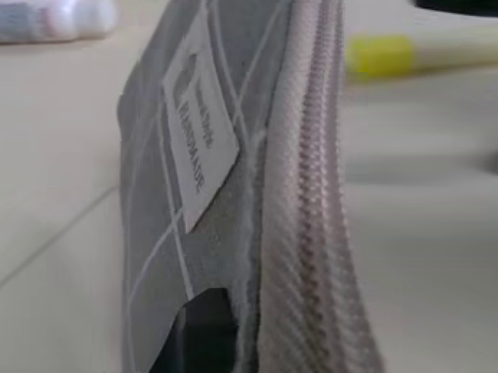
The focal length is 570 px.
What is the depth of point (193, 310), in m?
0.080
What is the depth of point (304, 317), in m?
0.061
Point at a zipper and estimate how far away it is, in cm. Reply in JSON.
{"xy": [314, 244], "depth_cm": 6.5}
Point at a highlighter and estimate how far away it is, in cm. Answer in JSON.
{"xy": [448, 49], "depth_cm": 33.1}
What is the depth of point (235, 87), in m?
0.111
